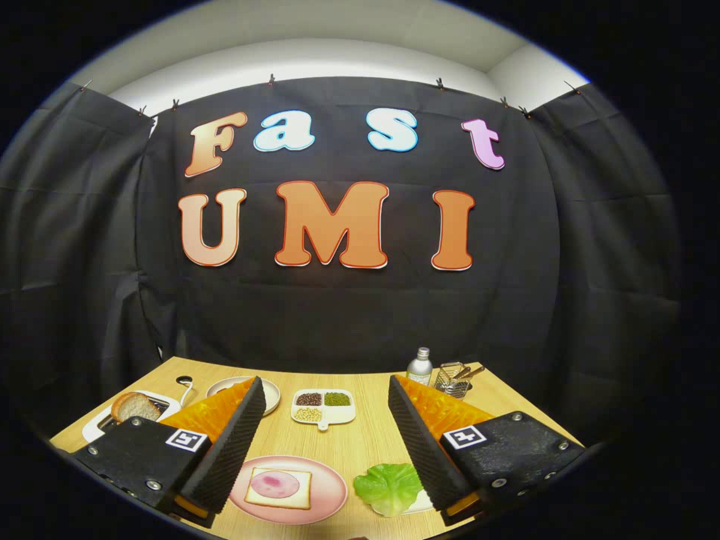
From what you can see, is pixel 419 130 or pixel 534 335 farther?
pixel 534 335

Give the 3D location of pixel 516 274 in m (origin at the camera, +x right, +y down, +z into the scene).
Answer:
(0.621, 0.014, 0.830)

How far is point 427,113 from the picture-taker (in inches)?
30.12

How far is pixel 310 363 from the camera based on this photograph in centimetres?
80.5

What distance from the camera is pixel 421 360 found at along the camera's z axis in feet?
1.719

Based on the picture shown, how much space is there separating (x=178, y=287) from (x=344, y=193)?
0.772m

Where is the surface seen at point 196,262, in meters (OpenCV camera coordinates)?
(-0.606, -0.038, 0.776)

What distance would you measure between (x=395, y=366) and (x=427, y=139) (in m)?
0.957

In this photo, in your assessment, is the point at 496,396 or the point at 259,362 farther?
the point at 259,362

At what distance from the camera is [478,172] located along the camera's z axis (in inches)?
31.21

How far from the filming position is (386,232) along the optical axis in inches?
30.84

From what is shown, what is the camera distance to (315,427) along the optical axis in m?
0.439

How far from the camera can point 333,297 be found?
794mm

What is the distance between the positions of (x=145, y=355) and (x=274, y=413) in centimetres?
73.4

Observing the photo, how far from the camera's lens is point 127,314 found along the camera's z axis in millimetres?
628

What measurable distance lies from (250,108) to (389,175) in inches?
26.40

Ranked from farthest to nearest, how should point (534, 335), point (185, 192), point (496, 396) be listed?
1. point (534, 335)
2. point (185, 192)
3. point (496, 396)
